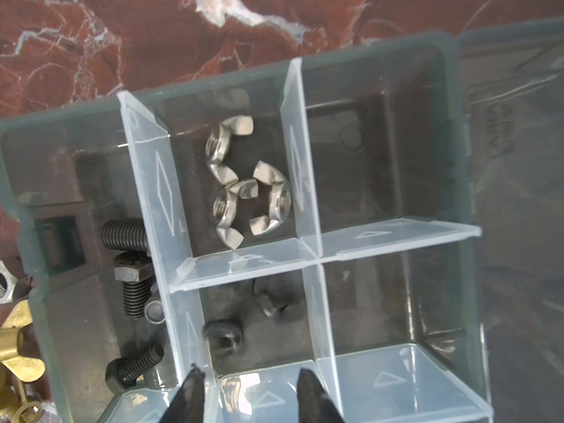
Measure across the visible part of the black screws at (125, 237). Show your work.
Physical size ≈ 1.6 cm
Edges: (125, 219), (125, 250)
Apparent size = 250 - 219 = 31 px
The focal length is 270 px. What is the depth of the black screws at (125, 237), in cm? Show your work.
Depth = focal length × physical size / apparent size = 270 × 1.6 / 31 = 13.9 cm
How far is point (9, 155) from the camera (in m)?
0.120
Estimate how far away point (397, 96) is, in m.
0.151
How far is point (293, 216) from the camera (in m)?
0.164
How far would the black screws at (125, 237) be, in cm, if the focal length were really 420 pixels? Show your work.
Depth = focal length × physical size / apparent size = 420 × 1.6 / 31 = 21.7 cm
